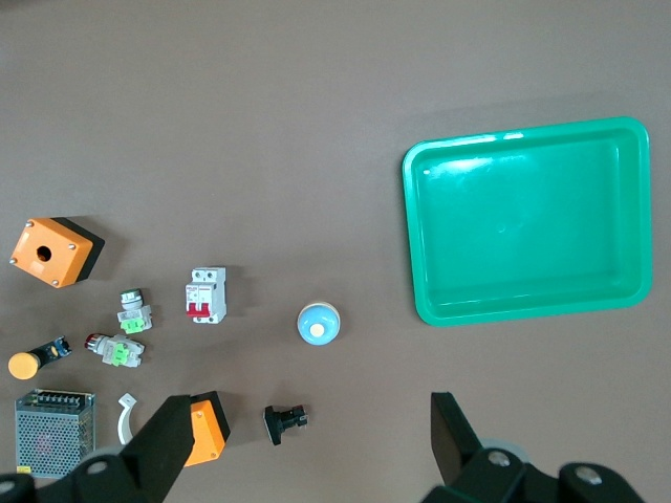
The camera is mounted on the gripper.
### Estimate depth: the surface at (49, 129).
59.4 cm

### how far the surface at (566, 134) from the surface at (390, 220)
26.7 cm

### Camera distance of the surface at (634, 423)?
62.4 cm

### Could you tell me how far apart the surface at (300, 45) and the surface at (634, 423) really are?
76.0 cm

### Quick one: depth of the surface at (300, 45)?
56.8 cm

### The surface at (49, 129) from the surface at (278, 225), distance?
36.7 cm

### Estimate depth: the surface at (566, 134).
55.2 cm

